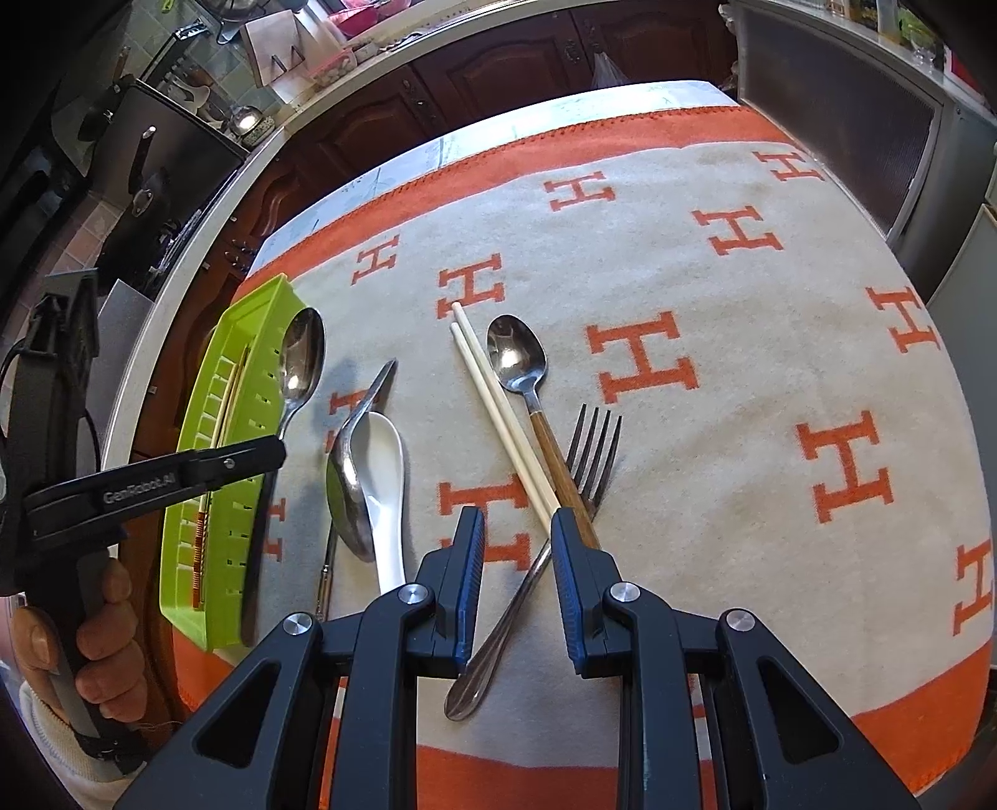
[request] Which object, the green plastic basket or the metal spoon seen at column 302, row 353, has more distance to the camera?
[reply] The green plastic basket.
